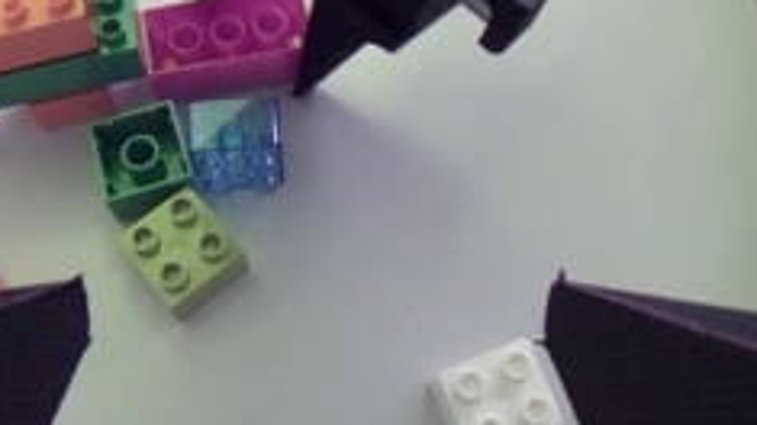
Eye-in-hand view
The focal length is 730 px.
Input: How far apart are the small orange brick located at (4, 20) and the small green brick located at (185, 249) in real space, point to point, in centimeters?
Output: 9.5 cm
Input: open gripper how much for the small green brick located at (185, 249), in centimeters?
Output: 3.0 cm
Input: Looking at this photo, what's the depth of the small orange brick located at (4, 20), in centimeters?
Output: 22.2 cm
